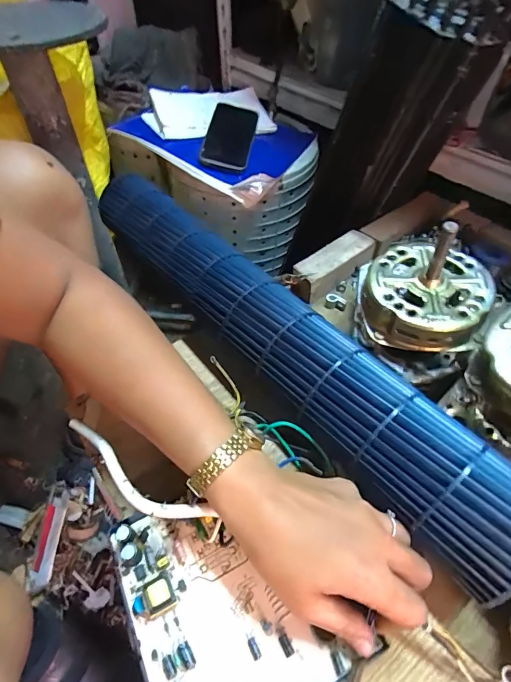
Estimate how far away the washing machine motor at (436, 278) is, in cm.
34.1
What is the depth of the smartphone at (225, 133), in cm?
65.6
